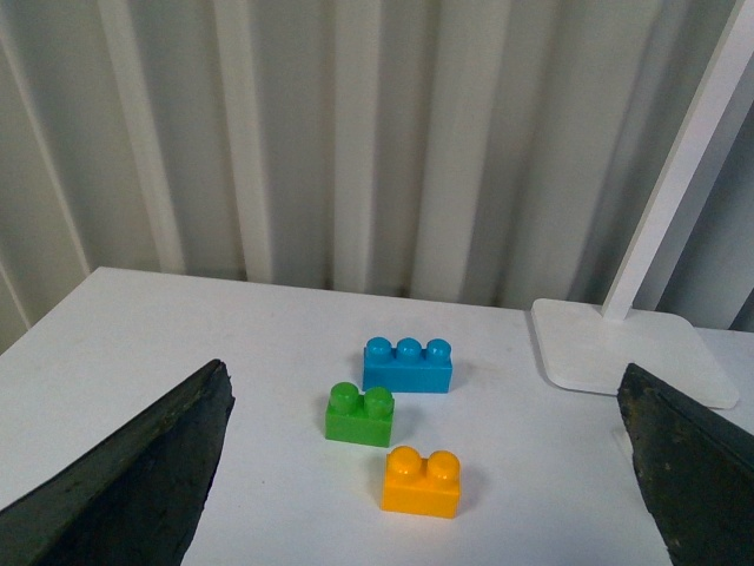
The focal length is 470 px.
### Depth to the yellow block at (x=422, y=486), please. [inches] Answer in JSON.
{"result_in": 15.0}

